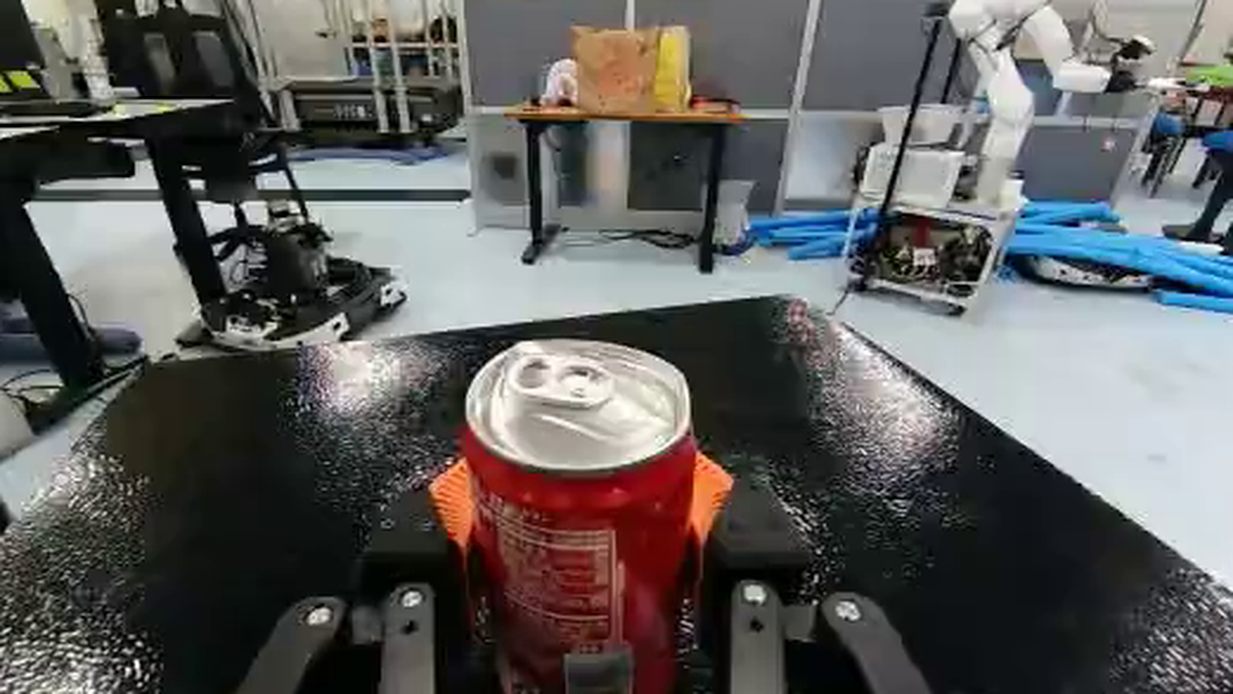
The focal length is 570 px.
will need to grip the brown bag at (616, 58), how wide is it about 29.9 cm
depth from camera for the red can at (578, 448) about 12.1 cm
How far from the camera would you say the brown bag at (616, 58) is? about 220.1 cm
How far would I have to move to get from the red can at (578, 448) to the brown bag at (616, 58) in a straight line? about 241.0 cm
